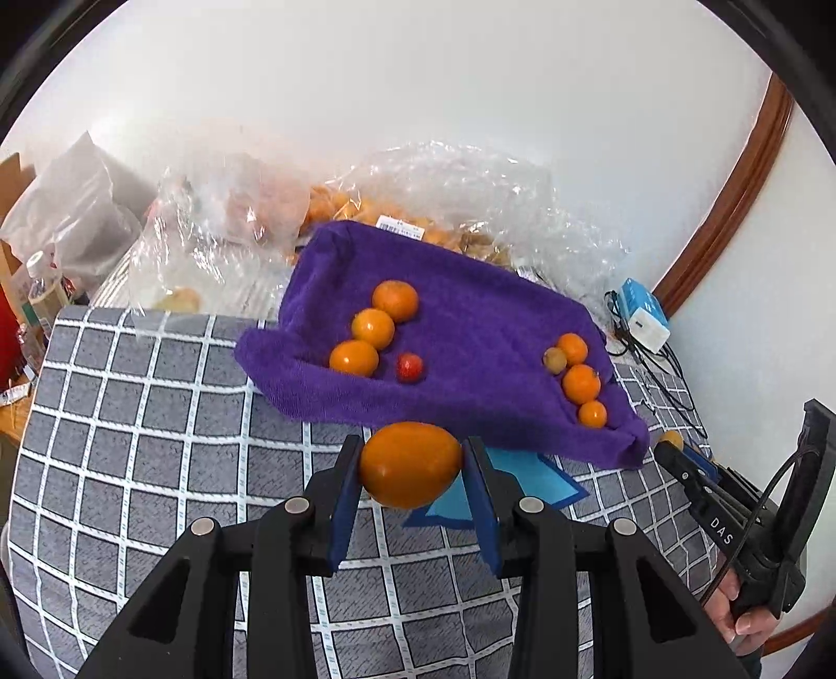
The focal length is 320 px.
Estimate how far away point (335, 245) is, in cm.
27.9
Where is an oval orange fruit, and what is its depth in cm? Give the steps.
Pixel: (355, 356)
Edges: (331, 352), (378, 362)
Apparent size = √((378 − 331)² + (362 − 352)²) = 48 px
Real size ≈ 3.4 cm
Depth = focal length × real size ÷ apparent size = 320 × 3.4 ÷ 48 = 22.7 cm
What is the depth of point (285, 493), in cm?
17.5
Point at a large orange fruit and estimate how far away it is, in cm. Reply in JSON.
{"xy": [410, 463], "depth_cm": 10.2}
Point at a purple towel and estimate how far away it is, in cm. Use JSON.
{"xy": [483, 328], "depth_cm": 33.0}
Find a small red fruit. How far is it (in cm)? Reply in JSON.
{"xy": [410, 366], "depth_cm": 24.1}
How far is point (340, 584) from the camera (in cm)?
15.0
